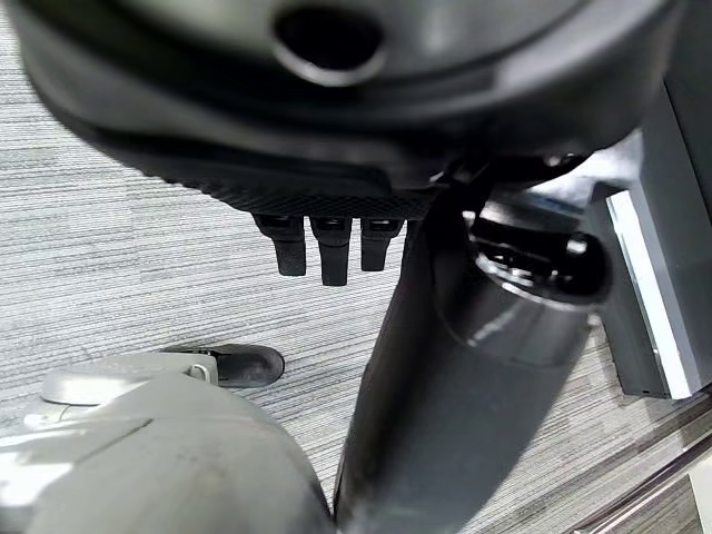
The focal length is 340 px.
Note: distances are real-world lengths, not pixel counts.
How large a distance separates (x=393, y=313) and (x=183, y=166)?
55mm

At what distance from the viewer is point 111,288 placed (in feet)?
1.715

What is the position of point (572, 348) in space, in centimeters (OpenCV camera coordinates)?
(3.9, 1.4, 6.6)

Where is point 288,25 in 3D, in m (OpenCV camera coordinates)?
(-0.011, -0.034, 0.046)

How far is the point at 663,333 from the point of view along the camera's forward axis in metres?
0.712

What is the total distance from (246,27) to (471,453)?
93 mm

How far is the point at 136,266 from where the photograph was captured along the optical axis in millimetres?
537

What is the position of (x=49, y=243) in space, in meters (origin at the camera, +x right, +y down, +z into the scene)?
(-0.481, -0.054, 0.503)

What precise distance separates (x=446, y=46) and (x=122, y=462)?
0.160 m

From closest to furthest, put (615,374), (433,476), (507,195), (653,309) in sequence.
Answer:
1. (507,195)
2. (433,476)
3. (653,309)
4. (615,374)

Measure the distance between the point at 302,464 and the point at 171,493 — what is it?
55 mm

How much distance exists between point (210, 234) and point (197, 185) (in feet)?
1.845

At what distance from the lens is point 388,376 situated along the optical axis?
81 mm

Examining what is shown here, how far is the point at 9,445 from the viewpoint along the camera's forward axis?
13.7cm

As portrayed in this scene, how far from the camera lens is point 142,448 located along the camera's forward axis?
0.129 meters

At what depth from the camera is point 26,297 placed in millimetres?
485

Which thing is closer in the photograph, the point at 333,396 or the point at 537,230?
the point at 537,230

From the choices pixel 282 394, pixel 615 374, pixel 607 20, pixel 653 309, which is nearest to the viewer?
pixel 607 20

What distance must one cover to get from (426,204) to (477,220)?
18 millimetres

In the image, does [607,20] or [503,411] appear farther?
[503,411]

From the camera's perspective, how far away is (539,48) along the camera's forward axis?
4.6 cm

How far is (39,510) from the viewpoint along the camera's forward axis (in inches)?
4.14

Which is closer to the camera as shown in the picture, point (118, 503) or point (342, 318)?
point (118, 503)
